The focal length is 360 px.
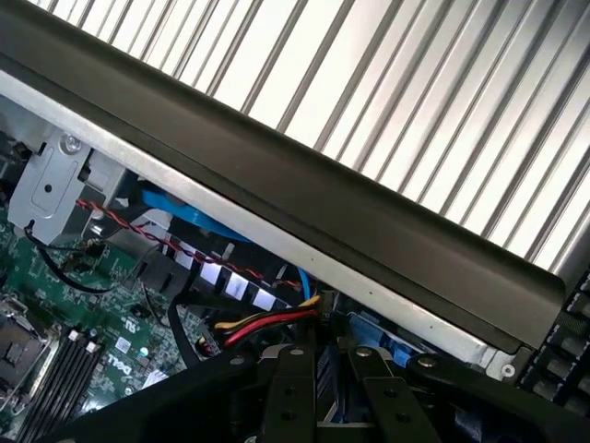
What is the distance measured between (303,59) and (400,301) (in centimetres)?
26.6

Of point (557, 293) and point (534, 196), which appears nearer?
point (557, 293)

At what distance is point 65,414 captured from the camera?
1.131 ft

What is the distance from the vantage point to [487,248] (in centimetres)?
15.0

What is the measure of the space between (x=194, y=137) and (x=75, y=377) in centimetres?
30.4

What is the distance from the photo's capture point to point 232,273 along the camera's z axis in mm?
236

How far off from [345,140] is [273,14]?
0.141m

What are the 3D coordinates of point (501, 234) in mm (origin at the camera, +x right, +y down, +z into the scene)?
(177, 8, 307)

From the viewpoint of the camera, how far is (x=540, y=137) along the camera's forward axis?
0.994ft

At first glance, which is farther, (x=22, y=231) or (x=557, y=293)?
(x=22, y=231)

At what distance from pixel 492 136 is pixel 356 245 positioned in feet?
0.754

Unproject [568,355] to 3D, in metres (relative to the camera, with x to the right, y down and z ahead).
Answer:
(0.204, 0.097, 0.267)

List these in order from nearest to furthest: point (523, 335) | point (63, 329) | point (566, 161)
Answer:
point (523, 335) → point (566, 161) → point (63, 329)

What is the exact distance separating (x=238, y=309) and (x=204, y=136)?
11.8 cm

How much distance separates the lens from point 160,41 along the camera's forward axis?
1.174ft

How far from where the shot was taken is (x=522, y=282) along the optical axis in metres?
0.145

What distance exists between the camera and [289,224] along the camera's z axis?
15.8 cm

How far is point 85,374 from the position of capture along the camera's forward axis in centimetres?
34.1

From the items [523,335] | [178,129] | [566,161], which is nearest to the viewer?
[523,335]

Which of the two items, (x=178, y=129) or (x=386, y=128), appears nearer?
(x=178, y=129)

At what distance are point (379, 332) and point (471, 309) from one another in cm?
4.2

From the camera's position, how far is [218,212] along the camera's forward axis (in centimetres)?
16.5

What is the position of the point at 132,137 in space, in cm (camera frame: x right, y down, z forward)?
(-7.7, -4.2, 17.2)
